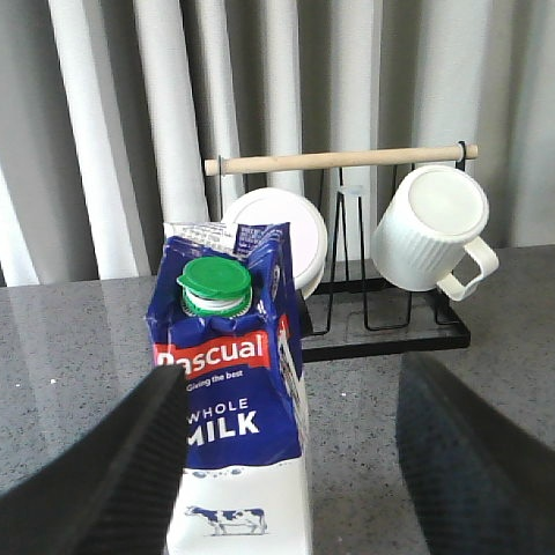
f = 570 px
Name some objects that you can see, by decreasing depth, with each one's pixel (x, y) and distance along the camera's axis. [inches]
1. black wire dish rack: [354, 311]; 23.0 in
2. white mug: [437, 215]; 17.7 in
3. white mug: [271, 205]; 17.1 in
4. blue and white milk carton: [244, 488]; 10.4 in

